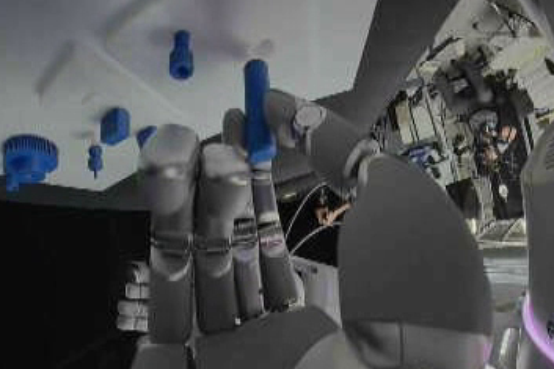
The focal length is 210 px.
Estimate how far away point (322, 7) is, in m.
0.113
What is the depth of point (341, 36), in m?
0.143
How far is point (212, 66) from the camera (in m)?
0.128
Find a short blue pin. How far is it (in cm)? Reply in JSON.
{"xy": [179, 54], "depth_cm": 8.6}
